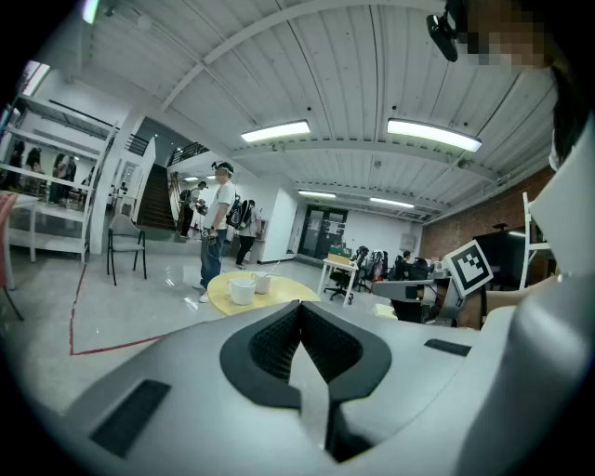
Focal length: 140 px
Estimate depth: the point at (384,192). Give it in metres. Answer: The depth is 3.806 m.
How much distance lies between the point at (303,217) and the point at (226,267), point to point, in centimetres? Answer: I'd say 373.7 cm.
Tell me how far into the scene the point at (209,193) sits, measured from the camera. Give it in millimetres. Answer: The point at (209,193) sits about 5200 mm away.
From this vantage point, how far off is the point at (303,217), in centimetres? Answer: The depth is 585.1 cm.
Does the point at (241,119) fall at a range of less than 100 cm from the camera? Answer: no
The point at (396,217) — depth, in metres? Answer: That's 4.695 m.
